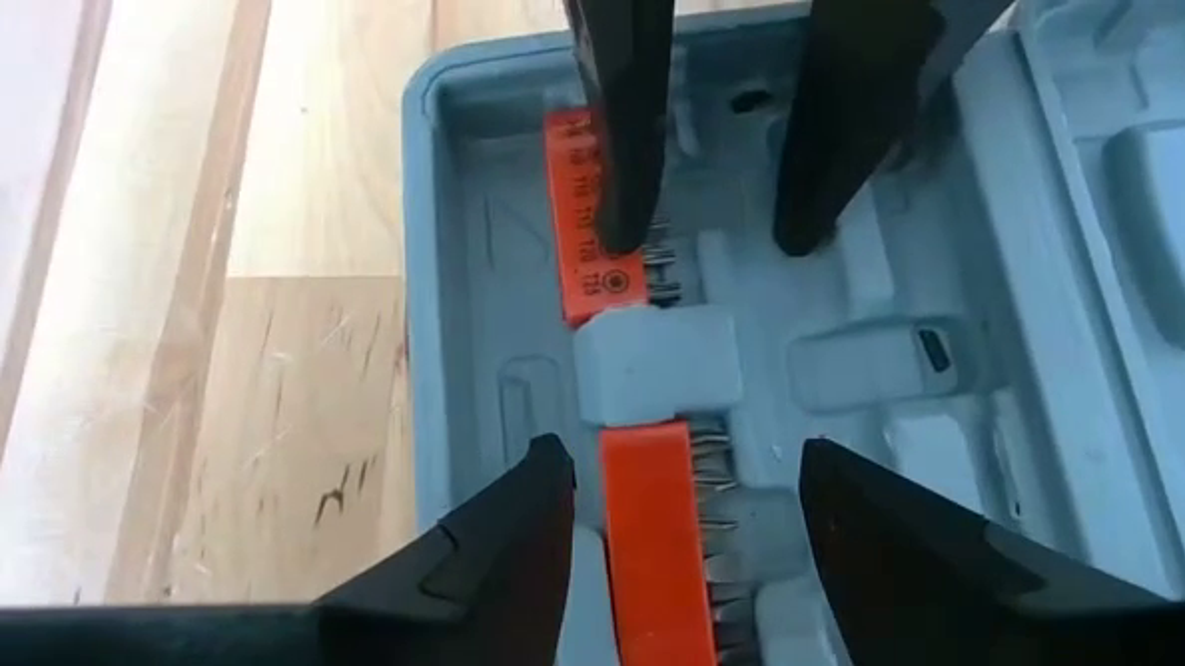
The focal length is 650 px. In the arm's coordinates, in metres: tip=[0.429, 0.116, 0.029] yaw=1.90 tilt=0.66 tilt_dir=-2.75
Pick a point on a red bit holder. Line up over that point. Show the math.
Red bit holder: pixel (579, 220)
Going straight down, the gripper lands at: (694, 478)
Gap right in the picture ≈ -0.023 m
Gap up in the picture ≈ 0.053 m
Picture right, in the arm's axes = (cos(yaw), sin(yaw)) = (cos(1.90), sin(1.90)) = (-0.323, 0.946)
Picture up, in the arm's axes = (-sin(yaw), cos(yaw)) = (-0.946, -0.323)
Move = gap right × picture right + gap up × picture up = -0.023 × (-0.323, 0.946) + 0.053 × (-0.946, -0.323) = (-0.043, -0.039) m
New position = tip + move = (0.429, 0.116) + (-0.043, -0.039) = (0.386, 0.077) m
Length of the move = √((-0.043)² + (-0.039)²) = 0.058 m
Lined up before the move (within 0.02 m)? 0.058 ≥ 0.02, so no
